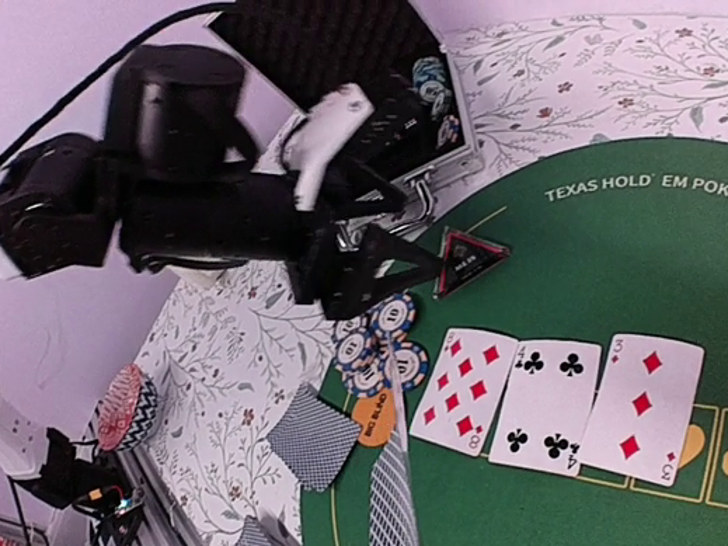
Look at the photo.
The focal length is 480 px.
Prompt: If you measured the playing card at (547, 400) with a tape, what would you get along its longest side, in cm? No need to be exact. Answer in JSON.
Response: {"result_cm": 8}

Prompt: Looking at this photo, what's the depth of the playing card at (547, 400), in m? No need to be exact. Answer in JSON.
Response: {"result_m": 0.29}

